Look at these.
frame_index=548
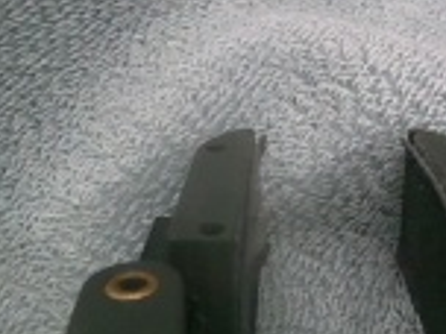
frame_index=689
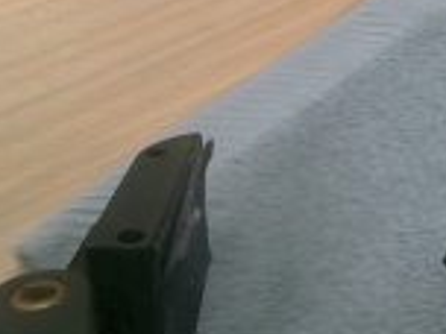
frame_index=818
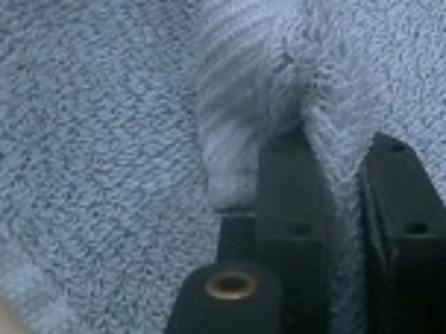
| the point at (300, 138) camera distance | 98 mm |
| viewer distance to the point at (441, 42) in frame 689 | 182 mm |
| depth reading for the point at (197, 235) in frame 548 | 75 mm |
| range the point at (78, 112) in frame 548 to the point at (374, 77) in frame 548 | 53 mm |
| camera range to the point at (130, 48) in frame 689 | 161 mm |
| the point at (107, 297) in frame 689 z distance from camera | 72 mm |
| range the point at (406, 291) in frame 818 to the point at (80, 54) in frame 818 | 68 mm |
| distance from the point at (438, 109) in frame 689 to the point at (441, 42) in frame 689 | 26 mm |
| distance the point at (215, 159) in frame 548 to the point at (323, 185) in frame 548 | 22 mm |
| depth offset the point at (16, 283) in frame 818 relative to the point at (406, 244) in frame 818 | 20 mm |
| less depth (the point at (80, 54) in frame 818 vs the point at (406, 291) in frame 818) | The point at (406, 291) in frame 818 |
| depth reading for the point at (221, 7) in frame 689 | 174 mm |
